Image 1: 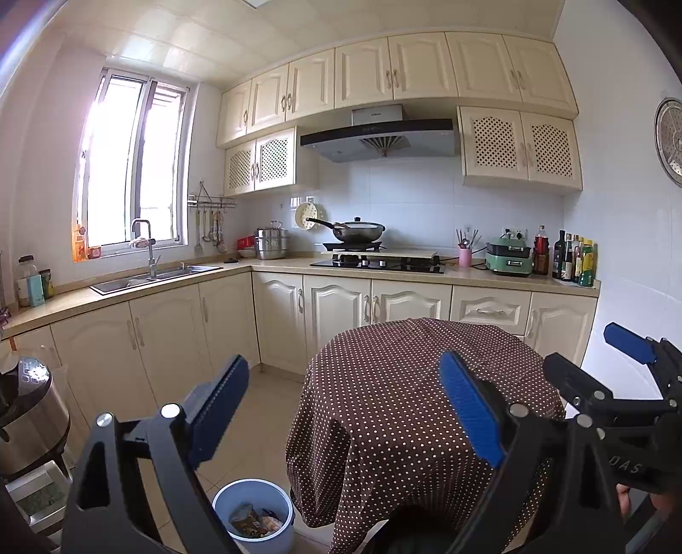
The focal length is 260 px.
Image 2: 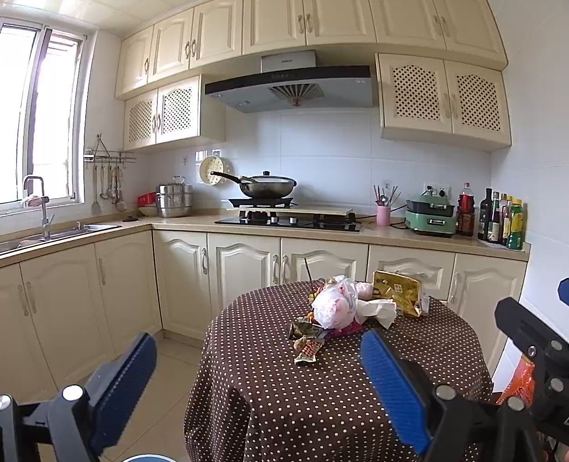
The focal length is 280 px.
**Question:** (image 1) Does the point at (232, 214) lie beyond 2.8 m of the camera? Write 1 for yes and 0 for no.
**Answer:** 0

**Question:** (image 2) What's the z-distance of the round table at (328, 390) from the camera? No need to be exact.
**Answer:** ~0.3 m

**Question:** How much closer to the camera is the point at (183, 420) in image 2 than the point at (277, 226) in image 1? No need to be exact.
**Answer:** 1.0 m

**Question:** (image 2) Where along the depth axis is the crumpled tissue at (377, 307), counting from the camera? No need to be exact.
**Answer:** ~0.5 m

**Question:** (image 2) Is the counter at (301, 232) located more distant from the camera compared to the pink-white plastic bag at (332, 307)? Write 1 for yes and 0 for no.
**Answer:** 1

